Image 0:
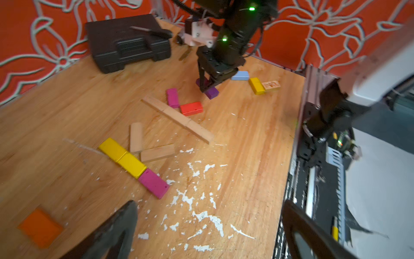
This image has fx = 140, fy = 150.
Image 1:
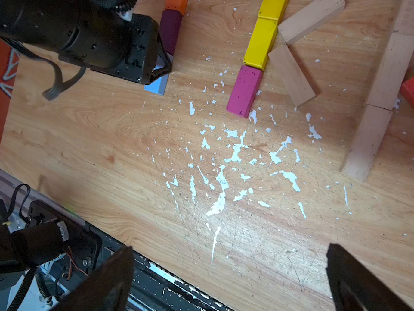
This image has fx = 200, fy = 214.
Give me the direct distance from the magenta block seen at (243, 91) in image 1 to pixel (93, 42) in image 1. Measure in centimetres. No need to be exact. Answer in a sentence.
They're about 17 cm apart.

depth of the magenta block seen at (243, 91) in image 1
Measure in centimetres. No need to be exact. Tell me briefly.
Around 26 cm.

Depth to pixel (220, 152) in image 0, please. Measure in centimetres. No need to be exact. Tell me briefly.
Approximately 37 cm.

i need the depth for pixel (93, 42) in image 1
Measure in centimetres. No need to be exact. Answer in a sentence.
That's 20 cm.

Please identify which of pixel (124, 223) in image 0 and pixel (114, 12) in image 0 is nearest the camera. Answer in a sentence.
Pixel (124, 223) in image 0 sits closer.

